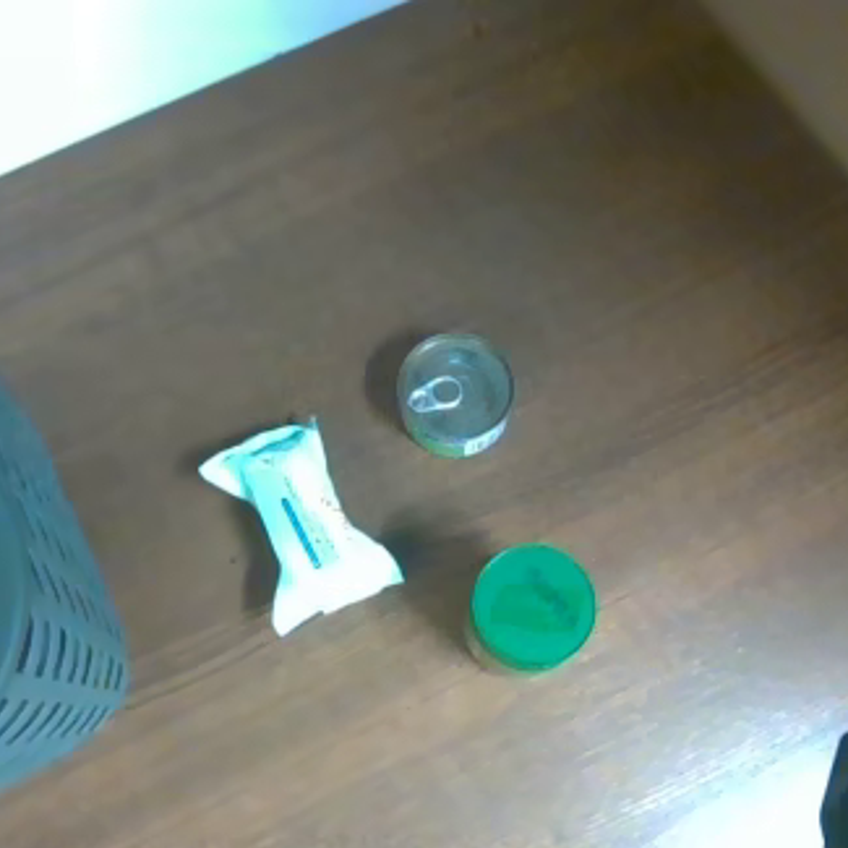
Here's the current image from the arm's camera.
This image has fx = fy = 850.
<question>find the forward offset of the package from the fingertips along the gripper's pointing direction
In inches, please. Just the number.</question>
<answer>15.9</answer>
<question>Relative to where the hand is now, is the package left or right?</question>
<answer>left</answer>
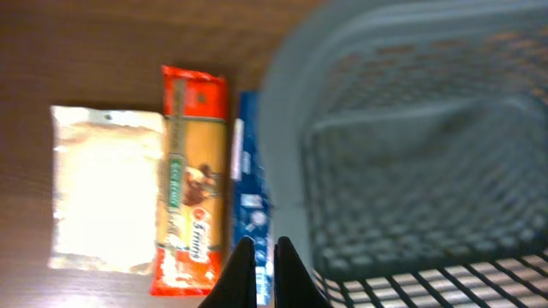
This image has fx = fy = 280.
<question>find the forward offset of the package near x=187, y=266 from the fingertips along the gripper's pointing direction
In inches, please. Just the number.</question>
<answer>8.1</answer>
<question>Relative to where the hand is now, is the package near x=187, y=266 left or right?</question>
<answer>left</answer>
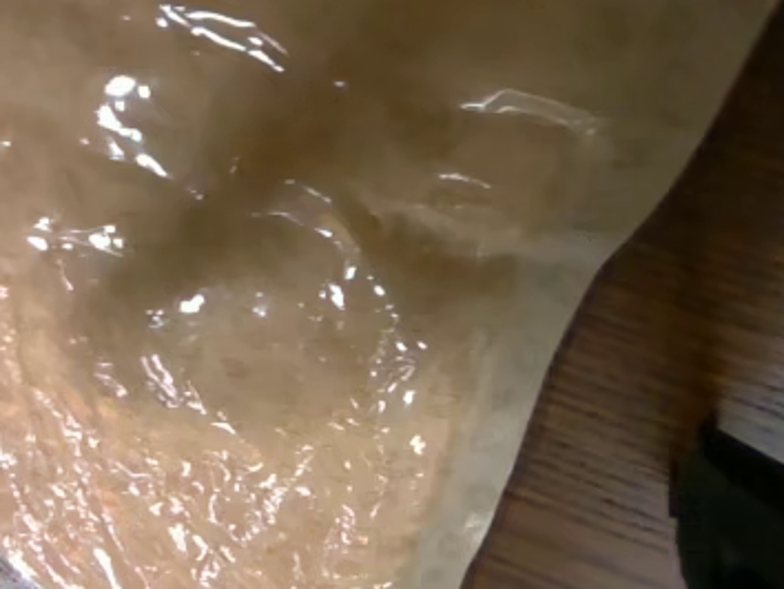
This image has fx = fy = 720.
<question>find the forward offset of the package from the fingertips along the gripper's pointing direction
In inches, please. Just the number.</question>
<answer>0.7</answer>
<question>Relative to where the hand is now, is the package left or right?</question>
<answer>left</answer>
